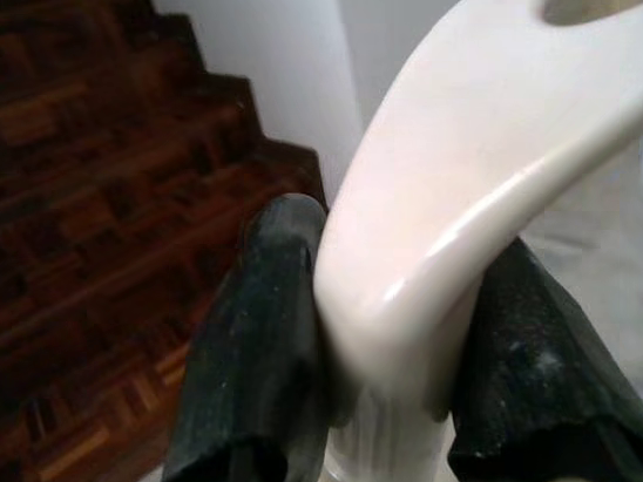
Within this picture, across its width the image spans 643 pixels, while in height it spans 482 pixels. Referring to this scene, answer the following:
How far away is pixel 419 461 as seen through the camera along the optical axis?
0.257 feet

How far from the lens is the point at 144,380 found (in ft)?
3.06

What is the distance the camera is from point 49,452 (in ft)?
2.81

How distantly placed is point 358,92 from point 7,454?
36.91 inches

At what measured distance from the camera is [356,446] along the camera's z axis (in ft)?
0.24

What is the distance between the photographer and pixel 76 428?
87.9 cm

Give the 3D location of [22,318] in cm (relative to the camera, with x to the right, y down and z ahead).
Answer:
(-57.4, 14.8, 90.8)

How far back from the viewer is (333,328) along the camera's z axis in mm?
61

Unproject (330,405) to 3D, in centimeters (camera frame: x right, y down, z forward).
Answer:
(0.1, 2.4, 6.9)

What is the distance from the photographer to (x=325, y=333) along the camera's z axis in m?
0.06

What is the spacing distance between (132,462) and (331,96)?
794mm

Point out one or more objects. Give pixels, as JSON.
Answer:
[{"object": "dustpan handle", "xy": [471, 183]}]

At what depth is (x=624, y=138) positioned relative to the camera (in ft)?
0.22

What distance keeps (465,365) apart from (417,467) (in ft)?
0.09

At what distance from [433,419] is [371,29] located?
0.95m
